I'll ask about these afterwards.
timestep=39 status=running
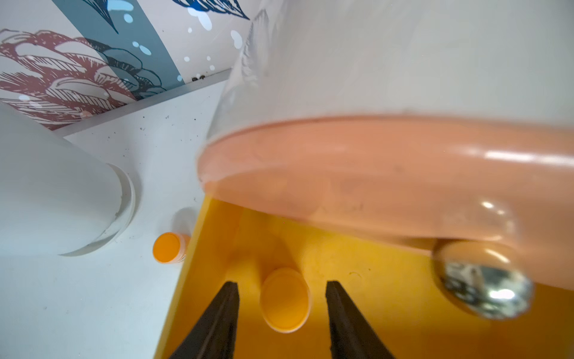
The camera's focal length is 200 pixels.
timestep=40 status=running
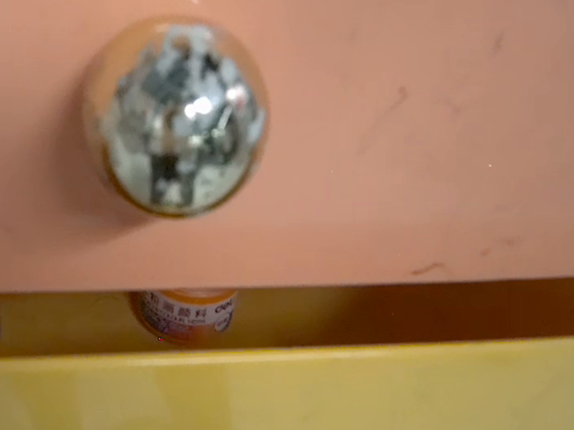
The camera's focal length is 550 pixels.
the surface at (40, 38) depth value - 5.9 cm
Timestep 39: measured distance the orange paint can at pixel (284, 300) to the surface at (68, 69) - 41.4 cm
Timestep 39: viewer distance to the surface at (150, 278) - 25.4 cm
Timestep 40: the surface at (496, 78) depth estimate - 8.6 cm
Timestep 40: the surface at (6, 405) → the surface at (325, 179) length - 5.7 cm
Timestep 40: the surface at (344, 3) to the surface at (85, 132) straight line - 3.6 cm
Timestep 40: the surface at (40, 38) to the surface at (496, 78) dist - 6.3 cm
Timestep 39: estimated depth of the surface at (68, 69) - 29.1 cm
